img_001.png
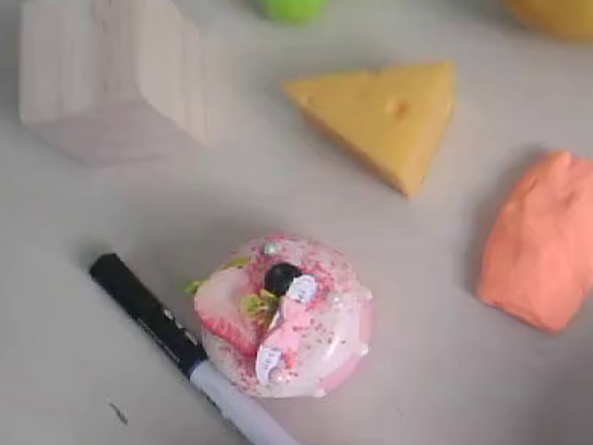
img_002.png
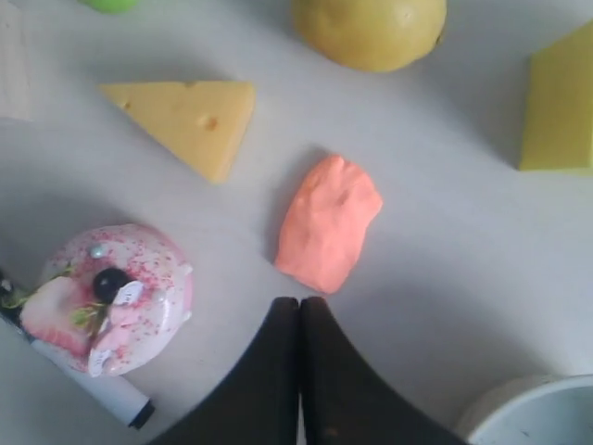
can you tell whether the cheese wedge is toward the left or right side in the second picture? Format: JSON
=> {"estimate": "left"}
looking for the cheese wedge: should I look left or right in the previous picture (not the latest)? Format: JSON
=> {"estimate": "right"}
